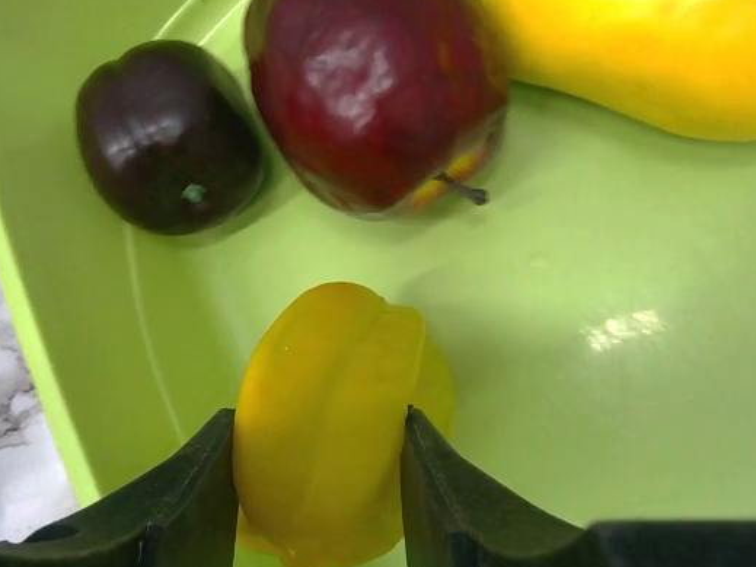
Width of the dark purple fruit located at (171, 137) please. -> 0.057 m
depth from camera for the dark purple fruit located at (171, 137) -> 0.183 m
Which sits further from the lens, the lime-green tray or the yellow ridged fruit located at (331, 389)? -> the lime-green tray
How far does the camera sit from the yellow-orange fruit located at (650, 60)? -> 0.149 m
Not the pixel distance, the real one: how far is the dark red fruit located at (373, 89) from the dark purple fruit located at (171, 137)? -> 0.073 m
